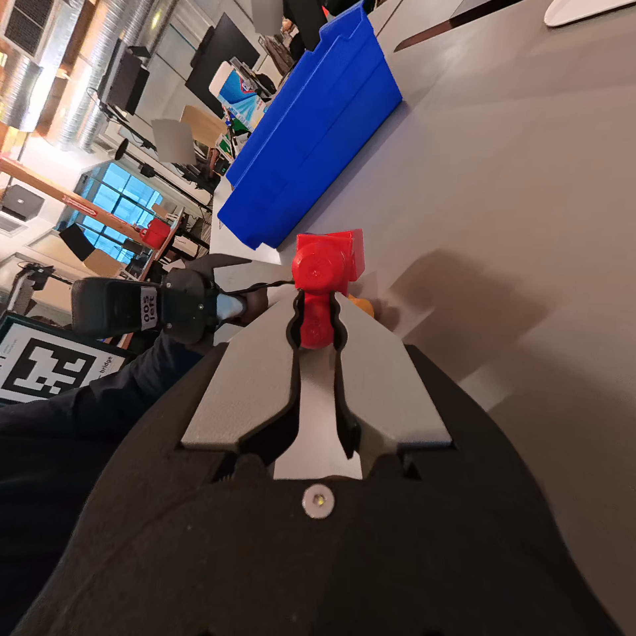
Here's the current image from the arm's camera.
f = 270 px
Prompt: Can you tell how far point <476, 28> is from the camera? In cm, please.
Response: 28.8

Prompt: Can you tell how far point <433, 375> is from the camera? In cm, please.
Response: 8.3

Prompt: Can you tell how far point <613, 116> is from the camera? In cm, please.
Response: 14.8

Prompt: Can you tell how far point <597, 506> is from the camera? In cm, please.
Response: 9.5

